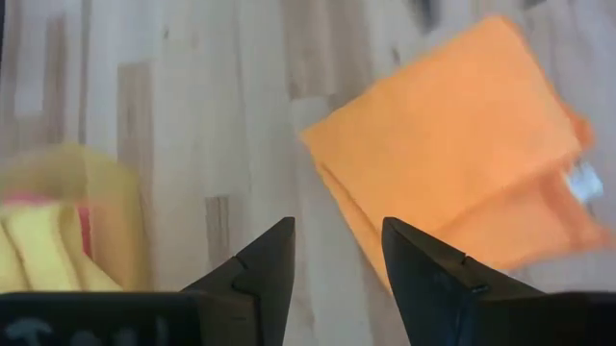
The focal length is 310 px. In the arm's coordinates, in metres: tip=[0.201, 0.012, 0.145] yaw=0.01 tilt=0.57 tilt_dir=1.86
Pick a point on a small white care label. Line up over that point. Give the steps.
Small white care label: pixel (582, 179)
Going straight down, the gripper lands at: (354, 231)
Gap right in the picture: about 0.180 m
Gap up in the picture: about 0.041 m
Picture right, in the arm's axes = (cos(yaw), sin(yaw)) = (cos(0.01), sin(0.01)) = (1.000, 0.010)
Picture up, in the arm's axes = (-sin(yaw), cos(yaw)) = (-0.010, 1.000)
Move = gap right * picture right + gap up * picture up = 0.180 * (1.000, 0.010) + 0.041 * (-0.010, 1.000) = (0.180, 0.043) m
Goal = tip + move = (0.201, 0.012) + (0.180, 0.043) = (0.381, 0.055) m
Length of the move = sqrt(0.180^2 + 0.043^2) = 0.185 m
Lined up to begin with (within 0.02 m)? 0.185 >= 0.02, so no
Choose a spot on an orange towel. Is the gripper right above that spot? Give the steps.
Orange towel: pixel (446, 153)
Going straight down, the gripper lands at: (354, 231)
Gap right in the picture: about 0.078 m
Gap up in the picture: about 0.064 m
Picture right, in the arm's axes = (cos(yaw), sin(yaw)) = (cos(0.01), sin(0.01)) = (1.000, 0.010)
Picture up, in the arm's axes = (-sin(yaw), cos(yaw)) = (-0.010, 1.000)
Move = gap right * picture right + gap up * picture up = 0.078 * (1.000, 0.010) + 0.064 * (-0.010, 1.000) = (0.077, 0.065) m
Goal = tip + move = (0.201, 0.012) + (0.077, 0.065) = (0.278, 0.077) m
Length of the move = sqrt(0.077^2 + 0.065^2) = 0.101 m
Lined up (within 0.02 m)? 0.101 >= 0.02, so no
